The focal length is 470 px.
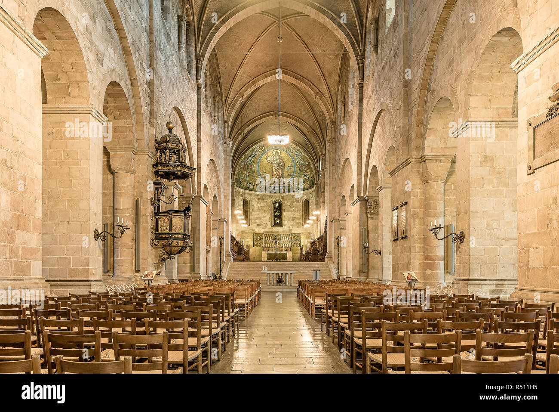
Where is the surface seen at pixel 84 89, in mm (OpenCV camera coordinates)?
(-4117, -2465, 9852)

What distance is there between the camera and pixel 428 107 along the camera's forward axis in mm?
12578

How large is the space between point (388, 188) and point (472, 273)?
7.98 meters

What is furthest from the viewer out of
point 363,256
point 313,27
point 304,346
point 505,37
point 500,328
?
point 313,27

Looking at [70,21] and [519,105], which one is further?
[70,21]

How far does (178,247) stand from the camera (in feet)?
43.2

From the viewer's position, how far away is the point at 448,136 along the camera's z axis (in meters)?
12.6

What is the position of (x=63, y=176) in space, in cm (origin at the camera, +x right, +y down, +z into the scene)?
(-453, -62, 979)

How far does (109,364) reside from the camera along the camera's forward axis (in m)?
2.64

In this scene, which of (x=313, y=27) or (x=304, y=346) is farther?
(x=313, y=27)

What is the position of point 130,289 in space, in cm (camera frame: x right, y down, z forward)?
(-395, 221, 1232)

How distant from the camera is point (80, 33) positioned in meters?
9.56

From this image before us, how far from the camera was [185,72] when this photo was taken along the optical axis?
1975 centimetres

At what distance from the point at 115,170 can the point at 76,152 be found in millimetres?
3302

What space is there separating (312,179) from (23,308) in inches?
1458

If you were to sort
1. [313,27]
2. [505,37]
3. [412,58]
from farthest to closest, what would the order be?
1. [313,27]
2. [412,58]
3. [505,37]

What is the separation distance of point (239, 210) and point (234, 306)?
32.0m

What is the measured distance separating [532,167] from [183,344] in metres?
5.58

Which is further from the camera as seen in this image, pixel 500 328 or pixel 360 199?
pixel 360 199

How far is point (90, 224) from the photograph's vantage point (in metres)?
9.79

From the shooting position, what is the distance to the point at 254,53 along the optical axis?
2653cm

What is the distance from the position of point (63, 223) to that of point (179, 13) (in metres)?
12.3
